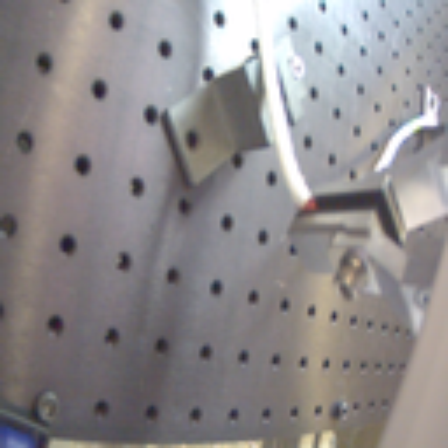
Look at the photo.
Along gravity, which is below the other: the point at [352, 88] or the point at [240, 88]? the point at [352, 88]
